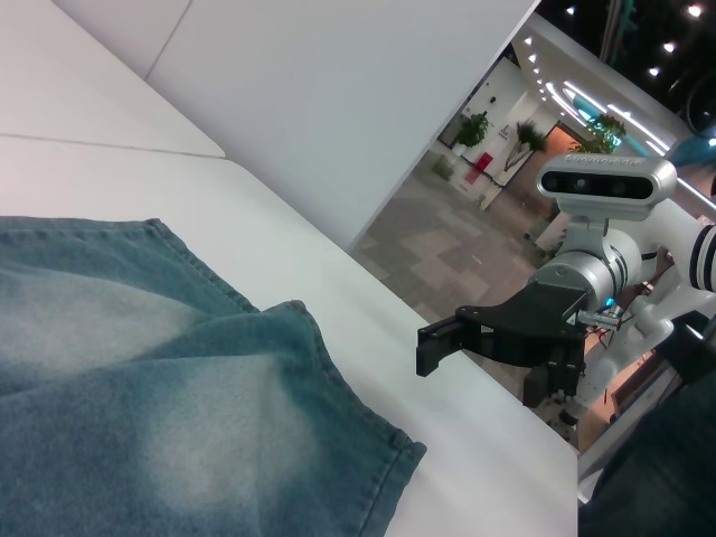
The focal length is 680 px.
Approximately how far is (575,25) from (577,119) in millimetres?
733

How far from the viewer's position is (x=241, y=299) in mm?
567

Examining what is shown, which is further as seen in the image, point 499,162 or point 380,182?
point 499,162

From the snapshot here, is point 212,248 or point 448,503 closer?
point 448,503

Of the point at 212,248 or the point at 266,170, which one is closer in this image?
the point at 212,248

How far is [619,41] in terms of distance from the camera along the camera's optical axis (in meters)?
5.24

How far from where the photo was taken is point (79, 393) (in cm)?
31.0

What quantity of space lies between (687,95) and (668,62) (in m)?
0.30

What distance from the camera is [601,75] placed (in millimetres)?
5461

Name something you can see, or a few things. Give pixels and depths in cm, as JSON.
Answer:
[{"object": "leg hem", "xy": [337, 382], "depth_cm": 51.3}]

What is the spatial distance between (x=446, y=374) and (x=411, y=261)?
10.056 feet

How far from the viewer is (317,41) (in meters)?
0.89

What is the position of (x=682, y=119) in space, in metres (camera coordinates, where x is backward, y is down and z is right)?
(-5.329, -1.184, 2.573)

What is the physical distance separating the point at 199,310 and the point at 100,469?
220mm

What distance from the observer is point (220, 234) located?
2.191 ft

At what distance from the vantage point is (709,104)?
524.3 centimetres

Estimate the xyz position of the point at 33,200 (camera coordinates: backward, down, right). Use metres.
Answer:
(-0.496, -0.051, -0.229)

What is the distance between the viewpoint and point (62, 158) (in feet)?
1.92
